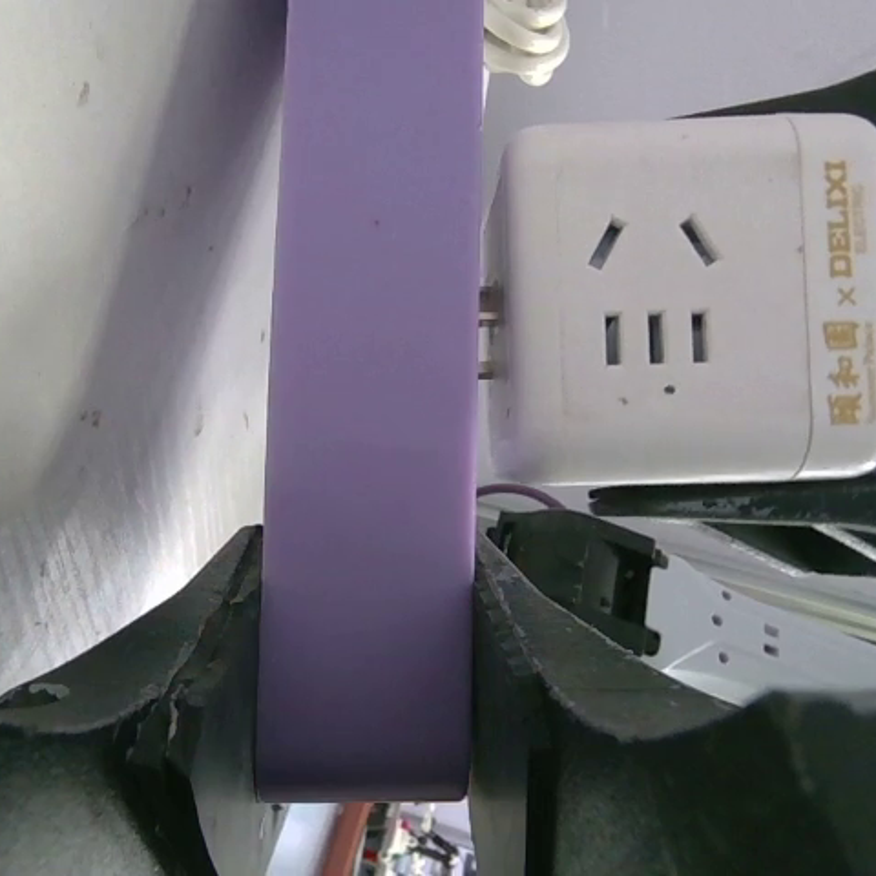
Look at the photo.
> How far ahead, along the approach direction, is the cube from the gripper fingers? Tell me briefly.
About 0.025 m.
> Is the cube leftward or rightward of the gripper? Tell me briefly.
I'd say right.
> How far does the TCP still need to travel forward to reach the level of the purple power strip? Tell me briefly.
0.012 m more.
> gripper axis vs the purple power strip: inside 0.024 m?
No.
